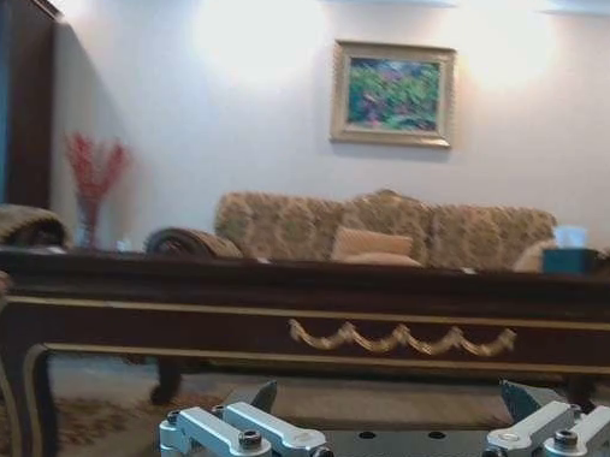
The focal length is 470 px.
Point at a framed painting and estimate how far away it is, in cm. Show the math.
Pixel: (392, 93)
Edges: (335, 90), (454, 97)
Apparent size = √((454 − 335)² + (97 − 90)²) = 119 px
Actual size ≈ 78.2 cm
Distance = focal length × actual size / apparent size = 470 × 78.2 / 119 = 308.9 cm
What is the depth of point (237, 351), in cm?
95.7
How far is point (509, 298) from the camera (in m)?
0.962
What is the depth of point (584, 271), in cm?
128.3
